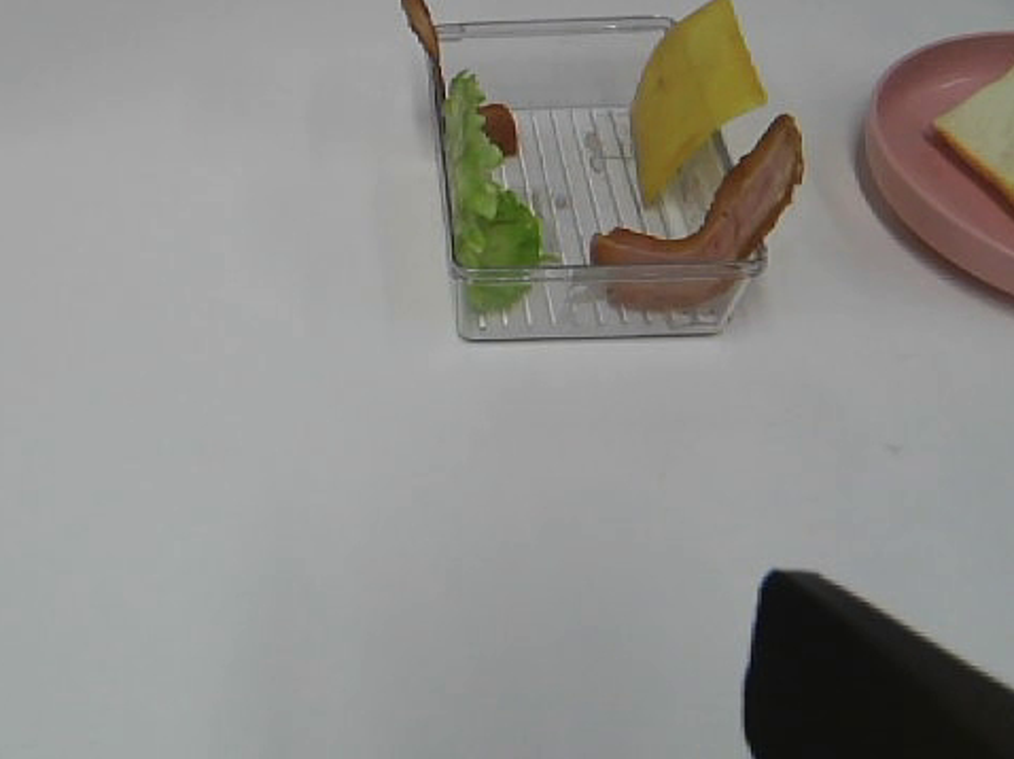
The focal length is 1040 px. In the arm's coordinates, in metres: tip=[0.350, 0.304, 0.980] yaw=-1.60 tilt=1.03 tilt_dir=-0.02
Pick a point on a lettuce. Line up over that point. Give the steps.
Lettuce: pixel (495, 225)
Spot straight below the gripper: below the image
Offset right in the image ~ 0.066 m
Offset up in the image ~ 0.300 m
Image right, in the arm's axes = (cos(yaw), sin(yaw)) = (cos(-1.60), sin(-1.60)) = (-0.029, -1.000)
Image up, in the arm's axes = (-sin(yaw), cos(yaw)) = (1.000, -0.029)
Move = offset right * image right + offset up * image up = 0.066 * (-0.029, -1.000) + 0.300 * (1.000, -0.029) = (0.298, -0.075) m
Goal = tip + move = (0.350, 0.304) + (0.298, -0.075) = (0.648, 0.229) m
Distance to move = sqrt(0.298**2 + (-0.075)**2) = 0.307 m
Already lined up (within 0.02 m)? 0.307 >= 0.02, so no
